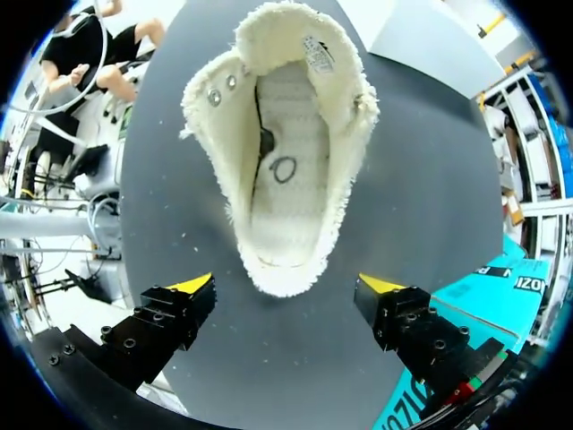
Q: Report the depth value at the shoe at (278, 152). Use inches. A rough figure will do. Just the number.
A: 6
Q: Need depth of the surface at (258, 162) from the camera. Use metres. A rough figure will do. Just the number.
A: 0.16
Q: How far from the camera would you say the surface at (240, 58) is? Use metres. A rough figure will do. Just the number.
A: 0.08
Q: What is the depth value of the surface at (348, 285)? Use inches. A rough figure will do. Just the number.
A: 7
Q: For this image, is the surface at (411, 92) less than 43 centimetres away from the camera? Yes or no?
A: Yes.
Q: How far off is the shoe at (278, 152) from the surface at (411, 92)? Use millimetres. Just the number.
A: 228
